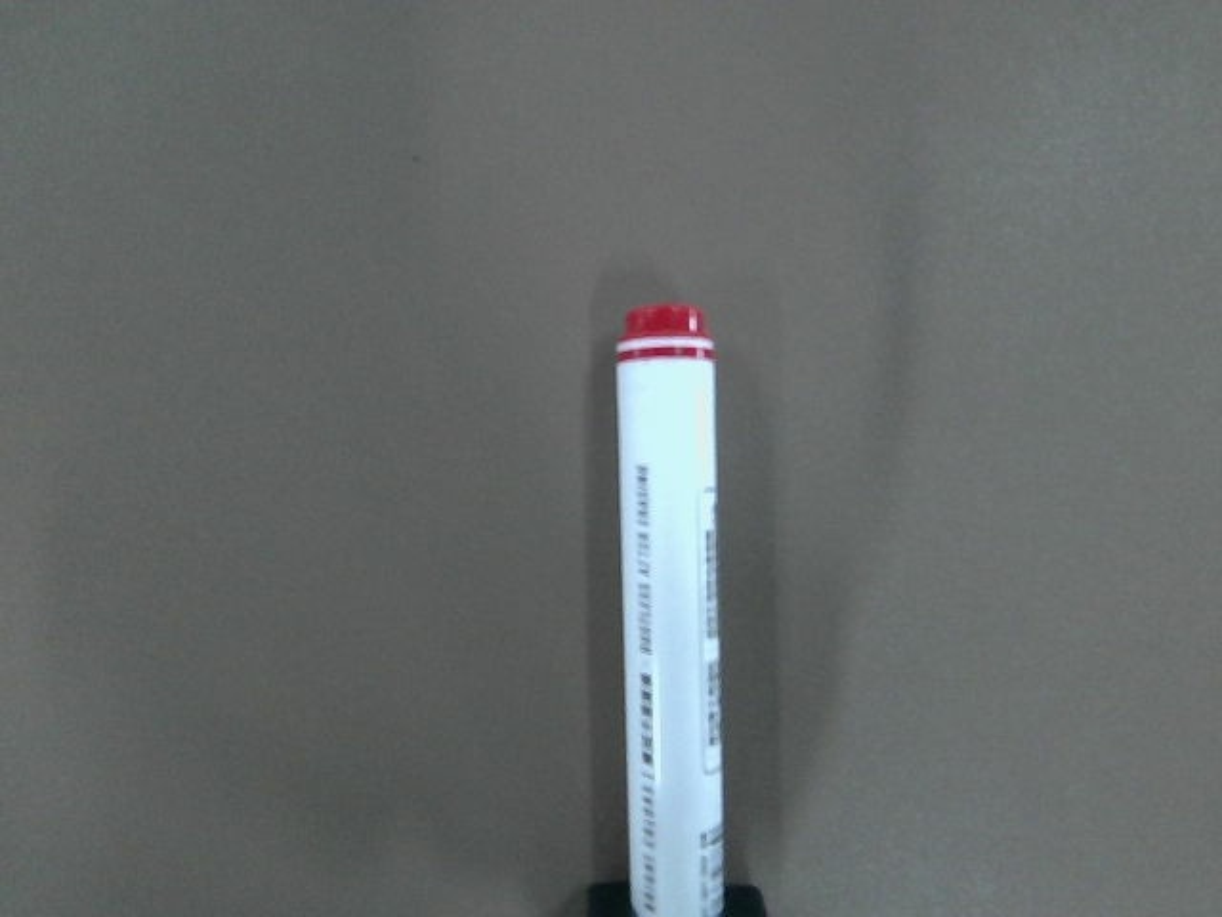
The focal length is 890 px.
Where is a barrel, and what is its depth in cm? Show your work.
Position in the image: (669, 612)
Opposite edges: (623, 611), (718, 609)
Apparent size = sqrt((718 - 623)**2 + (611 - 609)**2) = 95 px
Real size ~ 1.5 cm
Depth = focal length * real size / apparent size = 890 * 1.5 / 95 = 14.1 cm
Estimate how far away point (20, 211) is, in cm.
15.4
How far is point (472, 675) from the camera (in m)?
0.154
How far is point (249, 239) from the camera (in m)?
0.154
